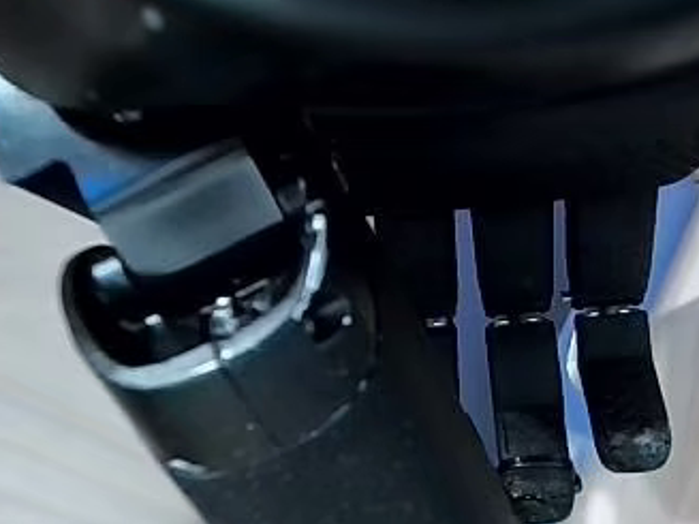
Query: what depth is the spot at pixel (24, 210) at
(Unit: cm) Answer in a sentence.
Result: The camera is 33.8 cm from the spot at pixel (24, 210).
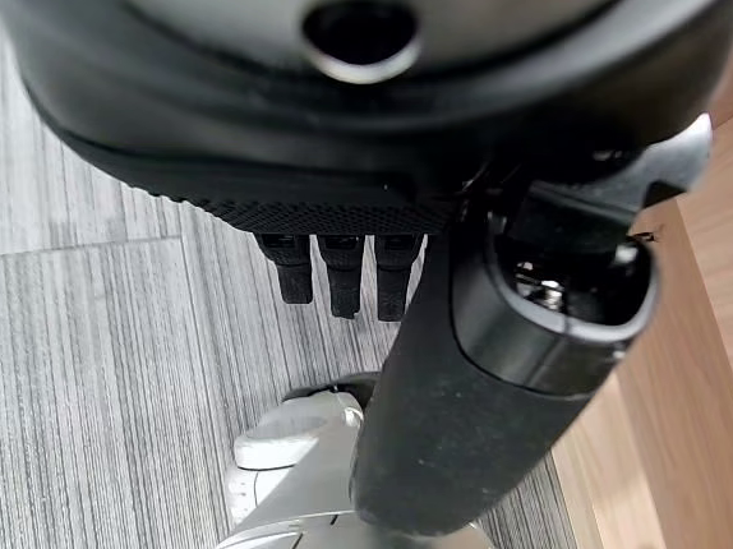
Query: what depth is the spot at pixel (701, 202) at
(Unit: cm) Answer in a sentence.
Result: The camera is 60.1 cm from the spot at pixel (701, 202).
